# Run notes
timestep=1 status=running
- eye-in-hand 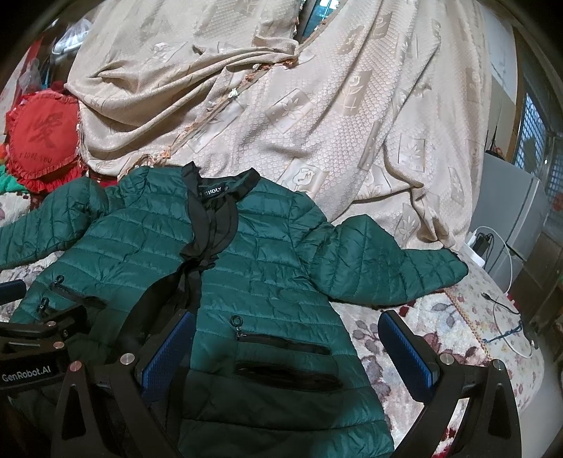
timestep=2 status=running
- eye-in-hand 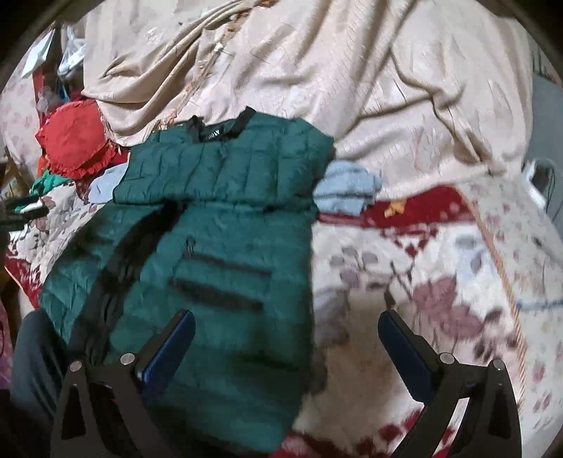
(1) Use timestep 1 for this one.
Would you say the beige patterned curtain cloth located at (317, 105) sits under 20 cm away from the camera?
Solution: no
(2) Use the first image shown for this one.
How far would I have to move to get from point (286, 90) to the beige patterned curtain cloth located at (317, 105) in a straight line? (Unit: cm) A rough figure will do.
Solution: 9 cm
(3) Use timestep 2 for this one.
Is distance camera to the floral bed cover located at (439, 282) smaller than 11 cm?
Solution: no
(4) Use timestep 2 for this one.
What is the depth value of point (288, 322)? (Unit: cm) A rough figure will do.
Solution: Roughly 20 cm.
